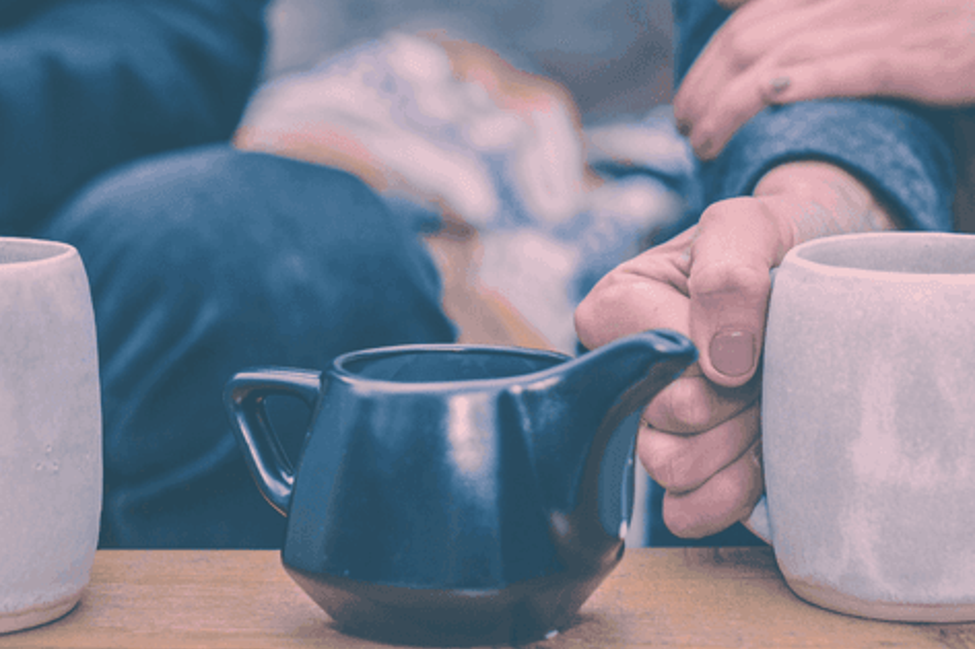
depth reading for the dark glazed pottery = 585 millimeters.
